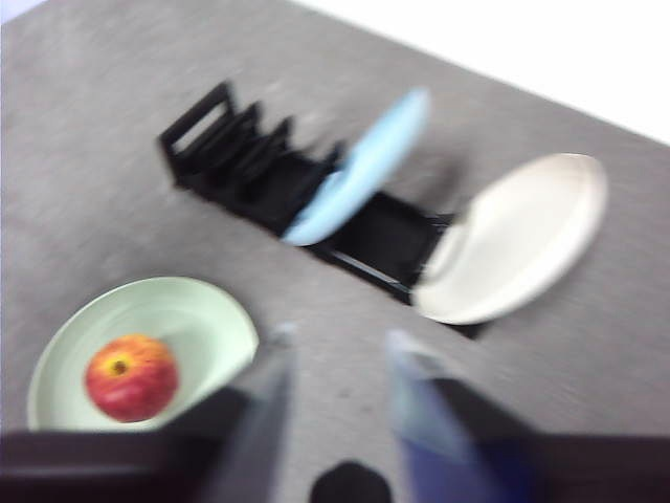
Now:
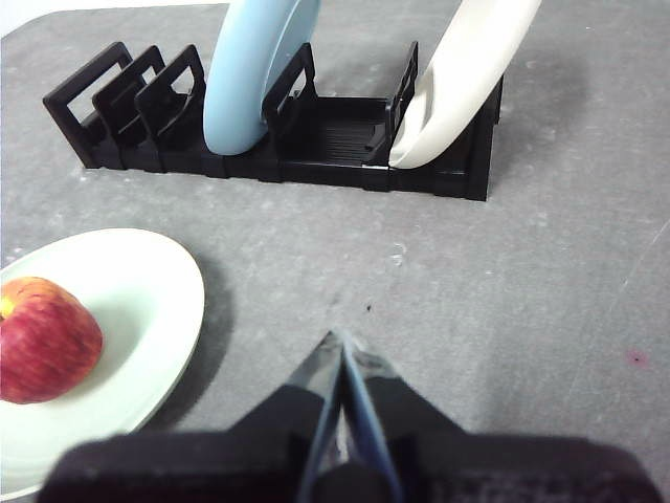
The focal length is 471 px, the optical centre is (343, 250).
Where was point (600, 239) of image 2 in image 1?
[541, 407]
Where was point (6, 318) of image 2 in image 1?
[126, 373]
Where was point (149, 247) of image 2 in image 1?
[221, 306]
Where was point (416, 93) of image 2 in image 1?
[454, 221]
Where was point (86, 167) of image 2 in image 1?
[173, 184]
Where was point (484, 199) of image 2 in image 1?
[472, 338]
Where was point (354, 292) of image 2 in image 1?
[360, 392]
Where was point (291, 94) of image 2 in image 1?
hidden
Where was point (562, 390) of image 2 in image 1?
out of view
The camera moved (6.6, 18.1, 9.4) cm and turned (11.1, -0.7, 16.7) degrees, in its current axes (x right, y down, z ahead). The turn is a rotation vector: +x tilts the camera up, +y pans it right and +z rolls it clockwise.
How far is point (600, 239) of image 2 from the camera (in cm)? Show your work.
Same point in image 1: (541, 407)
Lens distortion: small
With the camera's turn undone = (541, 407) rotated by (-11.1, 0.7, -16.7) degrees = (617, 444)
Shift in y = 444 - 239 = 205 px
Pixels from centre = 444 - 250 = 194 px
Depth = (focal length · move down - pixels from centre · move ahead) / shift = (471 · 18.1 - 194 · 9.4) / 205 = (8525.1 - 1823.6) / 205 = 6701.5 / 205 = 32.7 cm
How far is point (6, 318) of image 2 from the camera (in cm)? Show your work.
Same point in image 1: (126, 373)
Lens distortion: small
With the camera's turn undone = (126, 373) rotated by (-11.1, 0.7, -16.7) degrees = (176, 538)
Shift in y = 538 - 318 = 220 px
Pixels from centre = 538 - 250 = 288 px
Depth = (focal length · move down - pixels from centre · move ahead) / shift = (471 · 18.1 - 288 · 9.4) / 220 = (8525.1 - 2707.2) / 220 = 5817.9 / 220 = 26.4 cm
